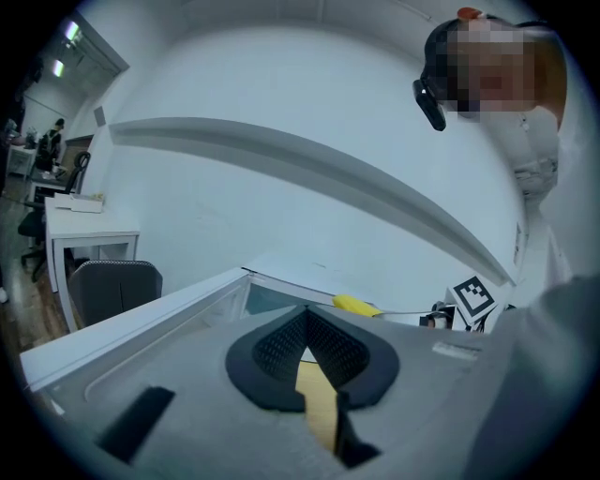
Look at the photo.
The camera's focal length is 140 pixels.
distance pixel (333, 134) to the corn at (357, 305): 63.8 centimetres.
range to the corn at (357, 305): 22.0 centimetres.
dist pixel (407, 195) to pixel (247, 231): 85.7 centimetres.
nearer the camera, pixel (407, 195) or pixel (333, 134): Pixel (333, 134).
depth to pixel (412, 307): 75.1 centimetres.
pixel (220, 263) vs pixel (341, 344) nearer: Pixel (341, 344).
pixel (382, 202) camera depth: 71.0 centimetres.
